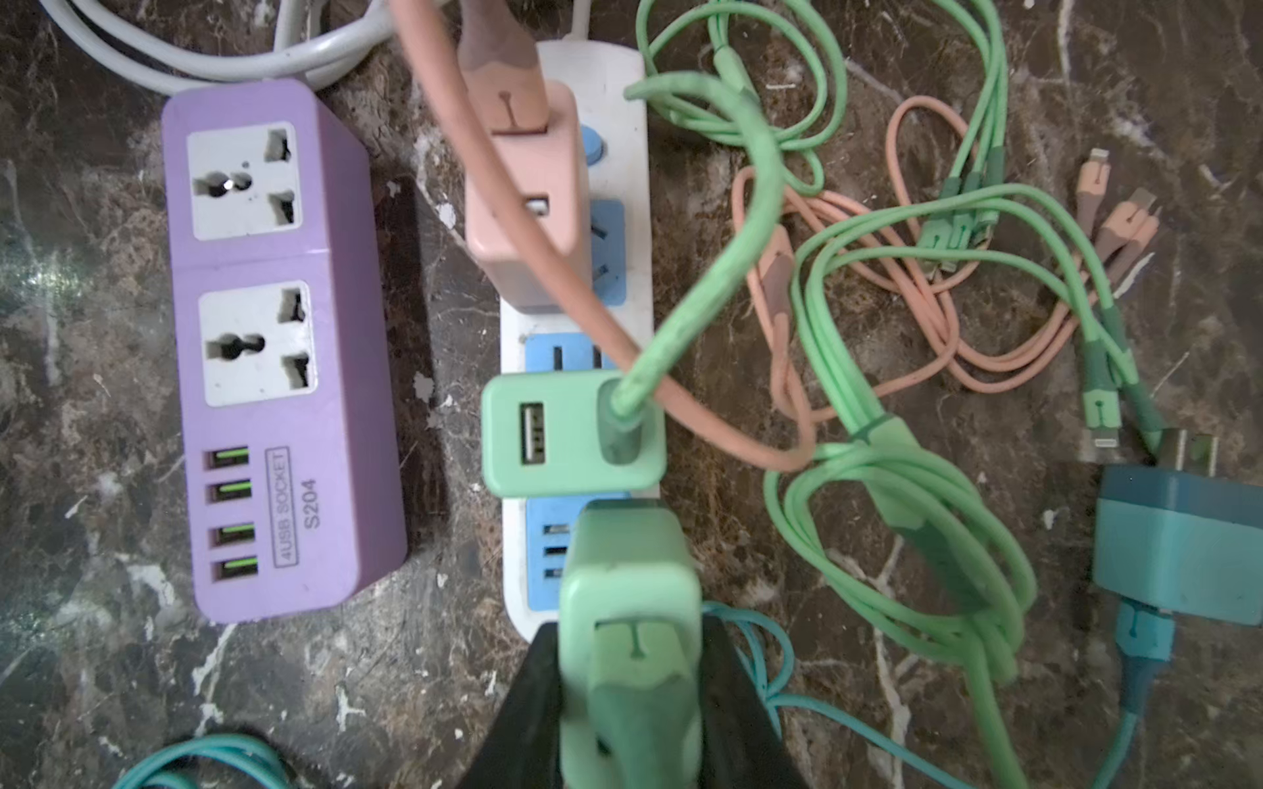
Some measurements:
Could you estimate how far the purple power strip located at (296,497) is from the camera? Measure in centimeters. 13.5 centimeters
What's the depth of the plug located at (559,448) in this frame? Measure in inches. 3.8 inches
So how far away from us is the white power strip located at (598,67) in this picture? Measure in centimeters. 15.0 centimeters
